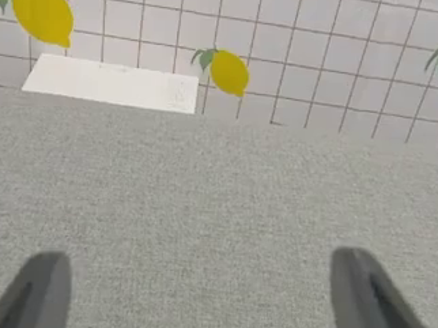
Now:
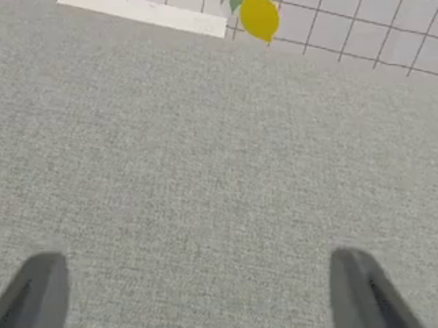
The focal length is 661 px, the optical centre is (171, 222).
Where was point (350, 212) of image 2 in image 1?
[313, 291]
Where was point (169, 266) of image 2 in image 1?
out of view
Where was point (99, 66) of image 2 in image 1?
[67, 157]
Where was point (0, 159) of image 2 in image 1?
out of view
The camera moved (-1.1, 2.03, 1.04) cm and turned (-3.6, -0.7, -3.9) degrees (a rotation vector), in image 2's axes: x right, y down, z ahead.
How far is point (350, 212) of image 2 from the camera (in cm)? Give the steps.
Same point in image 1: (313, 291)
Lens distortion: small
Without the rotation = (313, 291) rotated by (3.6, 0.7, 3.9) degrees = (317, 259)
Parallax in y = 259 − 212 = 47 px
Pixels from centre = 259 − 222 = 37 px
Depth = (focal length × move down − pixels from centre × move ahead) ÷ parallax = (661 × 2.03 − 37 × 1.04) ÷ 47 = (1341.83 − 38.48) ÷ 47 = 1303.35 ÷ 47 = 27.7 cm
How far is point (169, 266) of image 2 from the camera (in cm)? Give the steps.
Same point in image 1: out of view, so can't triangulate
Depth ≈ 23.5 cm
